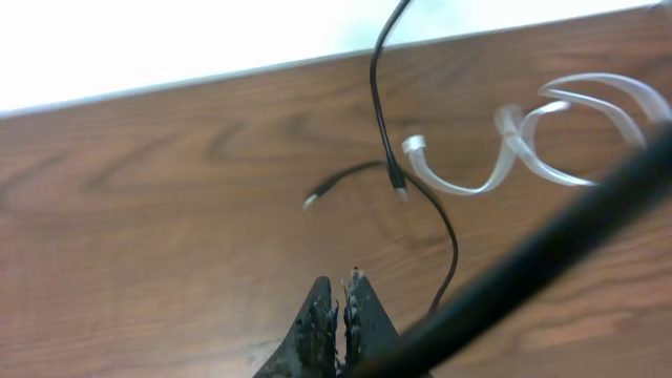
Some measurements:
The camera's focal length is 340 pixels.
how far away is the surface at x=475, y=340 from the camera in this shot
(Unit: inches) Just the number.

13

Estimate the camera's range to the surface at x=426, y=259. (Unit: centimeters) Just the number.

35

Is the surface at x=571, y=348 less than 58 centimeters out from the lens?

Yes

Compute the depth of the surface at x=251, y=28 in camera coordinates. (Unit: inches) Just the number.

13

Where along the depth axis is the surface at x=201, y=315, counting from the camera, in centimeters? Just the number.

35

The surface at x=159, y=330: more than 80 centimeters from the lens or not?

No

